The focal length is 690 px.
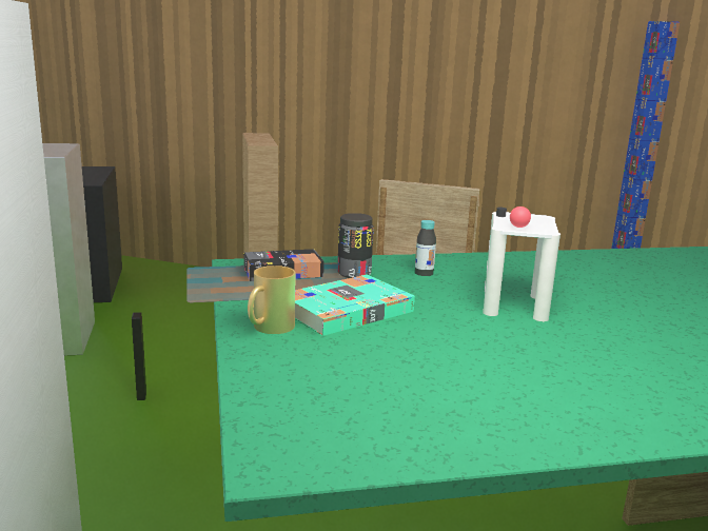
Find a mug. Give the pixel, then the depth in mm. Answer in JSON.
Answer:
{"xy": [273, 299], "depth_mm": 1193}

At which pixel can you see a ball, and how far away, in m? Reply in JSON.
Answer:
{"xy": [519, 217], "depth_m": 1.281}

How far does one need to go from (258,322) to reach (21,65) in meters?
0.683

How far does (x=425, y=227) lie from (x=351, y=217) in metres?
0.167

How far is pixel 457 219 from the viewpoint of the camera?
2842 mm

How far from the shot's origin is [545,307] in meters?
1.309

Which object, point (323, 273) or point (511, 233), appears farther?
point (323, 273)

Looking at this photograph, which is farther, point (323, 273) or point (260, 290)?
point (323, 273)

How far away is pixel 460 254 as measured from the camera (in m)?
1.721

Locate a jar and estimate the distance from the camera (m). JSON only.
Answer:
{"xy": [355, 244], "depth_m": 1.481}

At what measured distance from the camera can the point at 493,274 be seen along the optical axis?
51.56 inches

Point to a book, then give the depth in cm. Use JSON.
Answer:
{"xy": [350, 303], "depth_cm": 127.8}

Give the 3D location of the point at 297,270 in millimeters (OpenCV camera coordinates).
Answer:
(-122, 10, 1490)

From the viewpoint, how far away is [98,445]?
244.1 cm

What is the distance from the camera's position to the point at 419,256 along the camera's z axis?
5.051 ft

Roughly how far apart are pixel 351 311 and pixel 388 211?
1.714 metres

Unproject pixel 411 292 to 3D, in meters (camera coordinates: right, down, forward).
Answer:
(0.121, 0.057, 1.445)

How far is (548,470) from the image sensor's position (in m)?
0.856

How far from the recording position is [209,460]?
237.6cm

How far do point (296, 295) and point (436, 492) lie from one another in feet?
1.859

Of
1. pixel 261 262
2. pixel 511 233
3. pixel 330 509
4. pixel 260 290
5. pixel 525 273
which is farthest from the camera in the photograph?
pixel 525 273
